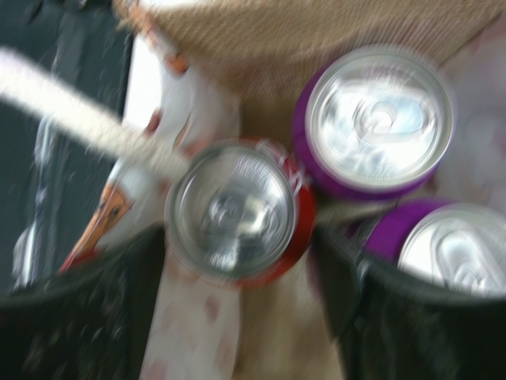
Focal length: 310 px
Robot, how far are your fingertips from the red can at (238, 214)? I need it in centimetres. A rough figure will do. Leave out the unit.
3
